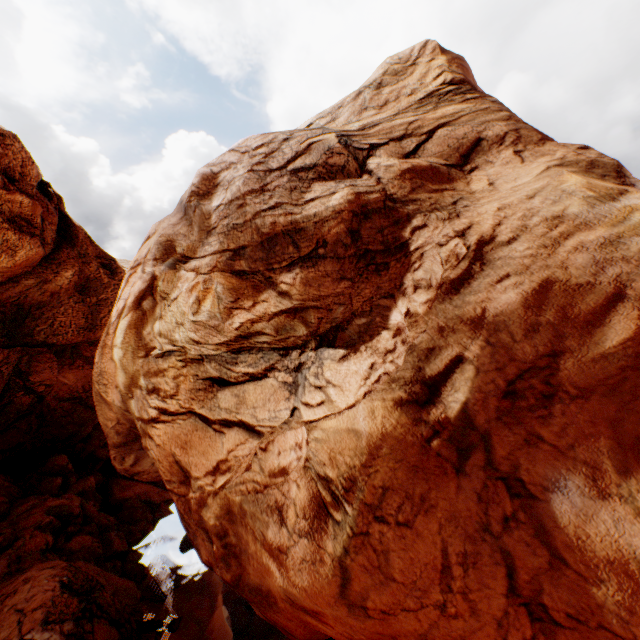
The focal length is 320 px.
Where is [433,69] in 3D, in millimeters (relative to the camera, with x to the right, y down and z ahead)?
(5919, -13063, 16688)

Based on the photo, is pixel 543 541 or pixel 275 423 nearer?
pixel 543 541

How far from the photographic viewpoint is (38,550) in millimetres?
22109

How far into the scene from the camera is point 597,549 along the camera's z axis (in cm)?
655

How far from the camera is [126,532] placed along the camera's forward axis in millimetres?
30281

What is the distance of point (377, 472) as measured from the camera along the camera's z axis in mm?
7574

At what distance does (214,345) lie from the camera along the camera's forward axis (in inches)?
456

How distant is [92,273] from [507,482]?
3057 cm

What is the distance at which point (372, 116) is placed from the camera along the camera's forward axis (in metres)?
16.1

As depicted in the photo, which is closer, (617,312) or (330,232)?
(617,312)

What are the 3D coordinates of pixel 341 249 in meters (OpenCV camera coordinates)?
(0.72, -2.36, 10.72)

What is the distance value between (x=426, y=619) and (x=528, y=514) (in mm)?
3196

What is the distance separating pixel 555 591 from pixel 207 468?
364 inches

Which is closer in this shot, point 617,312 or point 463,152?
point 617,312

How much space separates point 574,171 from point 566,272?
4.35 meters

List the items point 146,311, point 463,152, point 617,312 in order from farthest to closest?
point 146,311
point 463,152
point 617,312

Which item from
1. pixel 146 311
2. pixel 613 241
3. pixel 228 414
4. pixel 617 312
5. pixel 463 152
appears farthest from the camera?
pixel 146 311

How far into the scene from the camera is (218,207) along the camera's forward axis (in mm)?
13648

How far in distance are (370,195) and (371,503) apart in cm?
921

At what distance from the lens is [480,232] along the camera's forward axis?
9.15 m

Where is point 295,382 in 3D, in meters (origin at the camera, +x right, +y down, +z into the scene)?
(-0.74, 1.89, 9.67)

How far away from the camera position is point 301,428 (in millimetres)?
8719

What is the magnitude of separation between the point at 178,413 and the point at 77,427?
26493 mm
